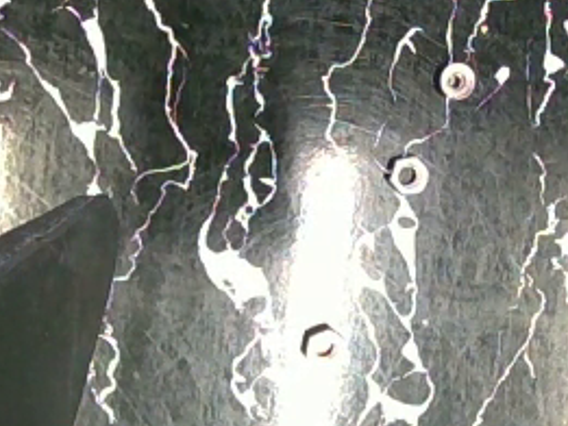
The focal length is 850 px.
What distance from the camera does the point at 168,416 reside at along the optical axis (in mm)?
306

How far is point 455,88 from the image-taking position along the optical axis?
0.306 m

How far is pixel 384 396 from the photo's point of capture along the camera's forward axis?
317mm

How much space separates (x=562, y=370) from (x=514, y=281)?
0.135 ft

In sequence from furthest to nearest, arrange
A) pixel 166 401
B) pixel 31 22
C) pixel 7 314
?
pixel 166 401, pixel 31 22, pixel 7 314

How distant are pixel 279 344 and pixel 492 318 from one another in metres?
0.081

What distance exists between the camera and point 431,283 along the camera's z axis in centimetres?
31.4

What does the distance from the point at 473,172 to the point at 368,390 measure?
0.289 ft

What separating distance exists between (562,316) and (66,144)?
193 mm

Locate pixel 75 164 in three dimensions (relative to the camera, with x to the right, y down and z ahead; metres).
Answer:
(-0.069, -0.017, 0.290)

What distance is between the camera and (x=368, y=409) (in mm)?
317

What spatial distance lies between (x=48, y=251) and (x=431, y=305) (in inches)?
8.39

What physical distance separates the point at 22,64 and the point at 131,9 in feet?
0.129

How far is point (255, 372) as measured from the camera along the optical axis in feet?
1.012

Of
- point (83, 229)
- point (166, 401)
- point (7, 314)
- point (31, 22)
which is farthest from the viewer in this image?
point (166, 401)

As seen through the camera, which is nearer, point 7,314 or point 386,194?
point 7,314

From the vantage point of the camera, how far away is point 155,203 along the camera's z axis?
0.970ft

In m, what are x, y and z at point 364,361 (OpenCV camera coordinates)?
(0.030, 0.053, 0.314)

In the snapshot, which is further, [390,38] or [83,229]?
[390,38]

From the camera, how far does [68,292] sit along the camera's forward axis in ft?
0.432

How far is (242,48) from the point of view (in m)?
0.293

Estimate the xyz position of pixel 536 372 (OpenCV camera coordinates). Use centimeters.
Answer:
(9.7, 6.1, 32.5)

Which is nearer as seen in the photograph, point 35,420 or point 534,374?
point 35,420
